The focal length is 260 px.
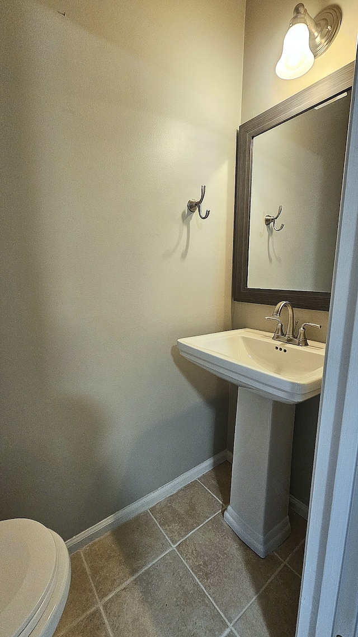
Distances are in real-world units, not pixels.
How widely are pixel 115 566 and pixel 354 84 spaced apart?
5.35 ft

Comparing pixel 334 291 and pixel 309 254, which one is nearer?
pixel 334 291

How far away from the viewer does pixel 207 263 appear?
52.4 inches

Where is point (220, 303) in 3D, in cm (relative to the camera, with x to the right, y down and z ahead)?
(23, -9, 144)

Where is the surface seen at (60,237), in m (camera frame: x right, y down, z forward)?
(-0.42, -0.28, 0.90)

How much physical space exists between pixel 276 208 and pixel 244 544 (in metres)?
1.57

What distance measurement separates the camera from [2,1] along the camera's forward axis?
0.73 metres

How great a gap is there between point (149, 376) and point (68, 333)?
429 millimetres

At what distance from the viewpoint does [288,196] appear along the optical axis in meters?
1.21

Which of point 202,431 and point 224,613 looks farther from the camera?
point 202,431

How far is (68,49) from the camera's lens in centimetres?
84

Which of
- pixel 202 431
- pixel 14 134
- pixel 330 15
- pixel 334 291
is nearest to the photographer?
pixel 334 291

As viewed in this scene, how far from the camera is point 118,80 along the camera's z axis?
94cm

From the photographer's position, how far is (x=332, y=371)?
50 cm

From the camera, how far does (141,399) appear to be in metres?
1.20

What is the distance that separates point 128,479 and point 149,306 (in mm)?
823

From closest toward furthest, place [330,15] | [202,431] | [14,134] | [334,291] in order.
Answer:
[334,291] → [14,134] → [330,15] → [202,431]

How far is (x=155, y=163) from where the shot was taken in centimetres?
108

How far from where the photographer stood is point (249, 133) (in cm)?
129

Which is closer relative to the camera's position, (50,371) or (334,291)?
(334,291)

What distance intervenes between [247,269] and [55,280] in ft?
3.10

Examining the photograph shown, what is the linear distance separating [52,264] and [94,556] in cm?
122

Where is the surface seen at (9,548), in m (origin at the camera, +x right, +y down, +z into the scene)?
(-0.43, 0.58, 0.64)
